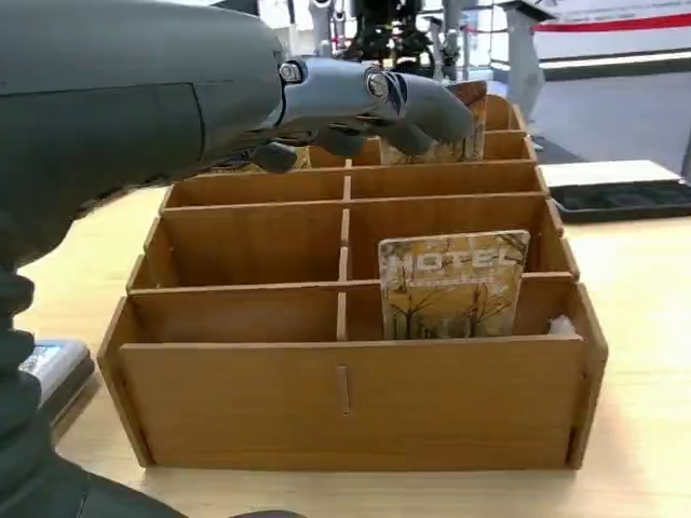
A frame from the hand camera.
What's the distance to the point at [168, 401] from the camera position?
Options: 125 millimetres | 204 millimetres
204 millimetres
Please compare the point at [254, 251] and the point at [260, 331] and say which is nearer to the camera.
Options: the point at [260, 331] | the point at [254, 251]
the point at [260, 331]
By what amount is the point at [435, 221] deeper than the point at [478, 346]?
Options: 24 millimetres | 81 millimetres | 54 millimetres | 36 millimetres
54 millimetres
